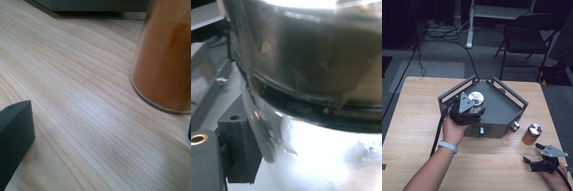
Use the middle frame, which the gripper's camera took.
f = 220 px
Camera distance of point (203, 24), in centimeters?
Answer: Point (203, 24) sits about 164.8 cm away.
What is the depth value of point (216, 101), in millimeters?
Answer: Approximately 430 mm.
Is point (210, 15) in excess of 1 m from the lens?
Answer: yes
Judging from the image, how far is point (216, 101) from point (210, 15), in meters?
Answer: Roughly 1.494 m.
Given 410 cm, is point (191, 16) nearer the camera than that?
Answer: yes
